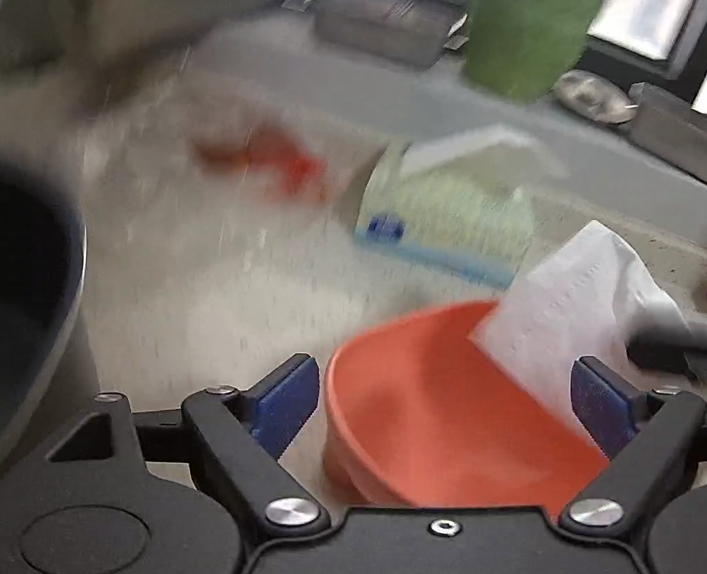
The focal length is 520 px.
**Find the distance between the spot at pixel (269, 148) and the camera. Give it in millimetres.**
roughly 426 millimeters

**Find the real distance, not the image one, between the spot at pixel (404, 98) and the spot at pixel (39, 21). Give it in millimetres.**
roughly 326 millimeters

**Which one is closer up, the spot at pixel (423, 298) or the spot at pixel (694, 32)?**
the spot at pixel (423, 298)

